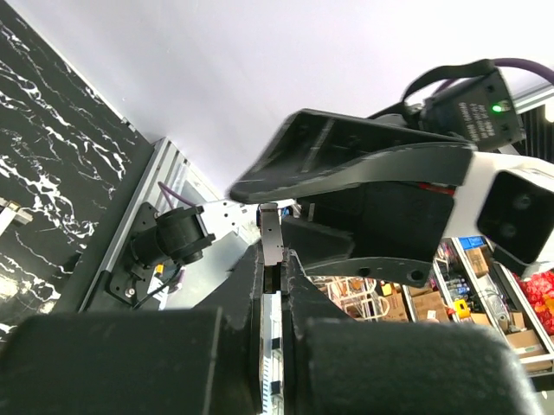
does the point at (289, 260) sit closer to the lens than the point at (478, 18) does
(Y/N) Y.
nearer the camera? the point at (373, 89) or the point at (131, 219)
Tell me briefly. The point at (131, 219) is closest.
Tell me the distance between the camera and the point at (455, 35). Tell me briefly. It's 0.638 meters away.
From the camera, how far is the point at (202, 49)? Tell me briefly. The point at (202, 49) sits about 0.656 meters away.
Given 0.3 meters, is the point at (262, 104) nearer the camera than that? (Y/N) N.
